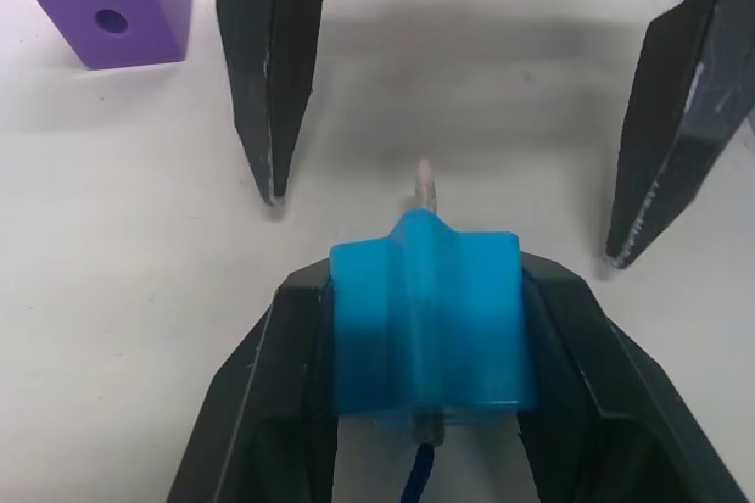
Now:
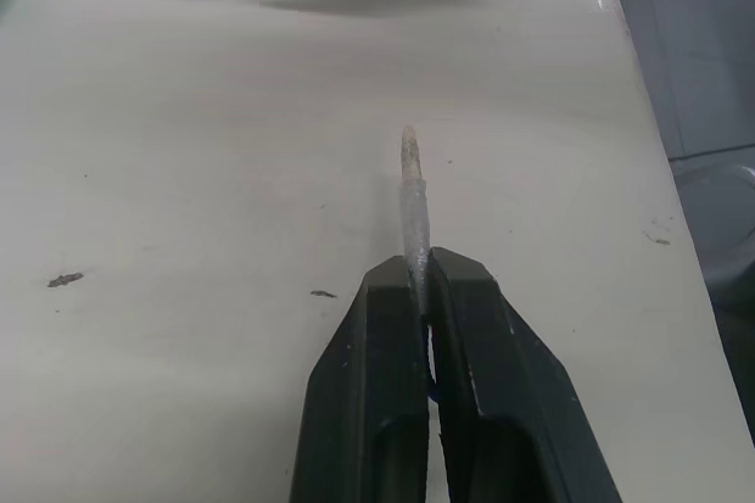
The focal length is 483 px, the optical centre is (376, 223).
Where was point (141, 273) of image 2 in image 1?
out of view
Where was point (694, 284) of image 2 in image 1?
out of view
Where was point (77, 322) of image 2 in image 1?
out of view
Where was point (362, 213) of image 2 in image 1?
hidden
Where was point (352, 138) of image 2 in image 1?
hidden
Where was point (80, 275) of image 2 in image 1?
out of view
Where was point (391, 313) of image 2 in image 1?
on the gripper
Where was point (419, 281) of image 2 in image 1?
on the gripper
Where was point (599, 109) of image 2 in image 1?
hidden
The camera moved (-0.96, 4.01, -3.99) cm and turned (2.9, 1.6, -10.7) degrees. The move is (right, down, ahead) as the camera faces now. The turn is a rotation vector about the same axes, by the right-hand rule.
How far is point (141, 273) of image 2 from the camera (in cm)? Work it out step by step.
Match in image 1: out of view, so can't triangulate
Depth ~ 11.7 cm
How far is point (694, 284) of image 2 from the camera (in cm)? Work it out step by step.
Match in image 1: out of view, so can't triangulate
Depth ~ 12.9 cm
